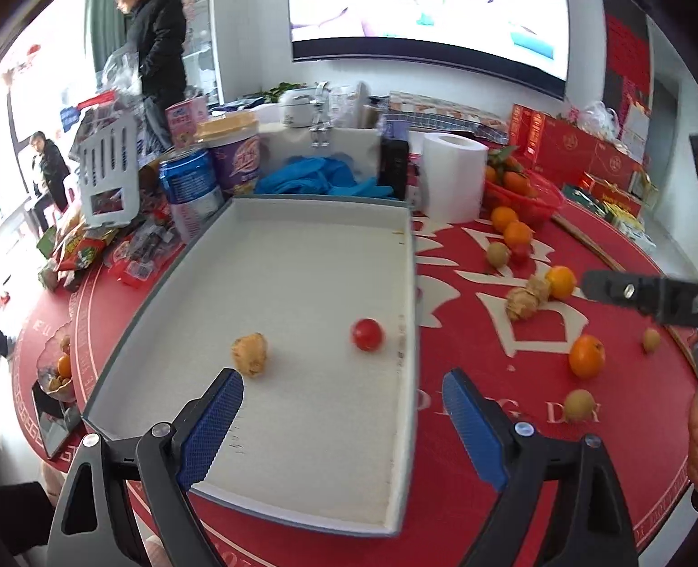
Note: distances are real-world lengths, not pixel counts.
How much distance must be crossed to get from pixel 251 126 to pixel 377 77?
1.73 m

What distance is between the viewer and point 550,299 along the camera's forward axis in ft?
0.75

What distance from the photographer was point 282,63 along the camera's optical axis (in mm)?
1466

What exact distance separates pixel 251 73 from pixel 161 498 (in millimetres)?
2281

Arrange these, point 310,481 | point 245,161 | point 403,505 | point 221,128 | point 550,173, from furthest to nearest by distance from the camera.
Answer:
point 550,173 > point 245,161 > point 221,128 > point 310,481 > point 403,505

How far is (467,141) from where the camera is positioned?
0.961 ft

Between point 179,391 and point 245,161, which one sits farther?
point 245,161

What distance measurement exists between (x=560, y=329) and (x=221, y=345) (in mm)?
295

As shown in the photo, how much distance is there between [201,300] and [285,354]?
102mm

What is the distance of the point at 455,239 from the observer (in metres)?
0.30

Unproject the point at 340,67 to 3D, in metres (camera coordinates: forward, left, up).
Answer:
(1.463, 0.044, 1.463)

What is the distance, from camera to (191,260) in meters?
0.23

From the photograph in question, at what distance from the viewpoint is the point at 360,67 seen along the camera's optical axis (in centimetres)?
144.4

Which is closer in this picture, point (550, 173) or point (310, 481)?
point (310, 481)

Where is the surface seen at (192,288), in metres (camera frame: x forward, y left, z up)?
(0.235, 0.149, -0.004)

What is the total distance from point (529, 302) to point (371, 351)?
14.1 cm

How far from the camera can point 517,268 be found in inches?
10.35

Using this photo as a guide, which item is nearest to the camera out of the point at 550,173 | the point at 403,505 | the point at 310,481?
the point at 403,505

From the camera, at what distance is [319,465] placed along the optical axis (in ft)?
0.44

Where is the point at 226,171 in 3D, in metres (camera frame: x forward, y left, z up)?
(0.282, 0.140, 0.132)

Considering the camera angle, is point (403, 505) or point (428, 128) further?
point (428, 128)

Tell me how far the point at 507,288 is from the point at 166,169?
1.195ft

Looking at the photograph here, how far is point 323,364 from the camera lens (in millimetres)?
183
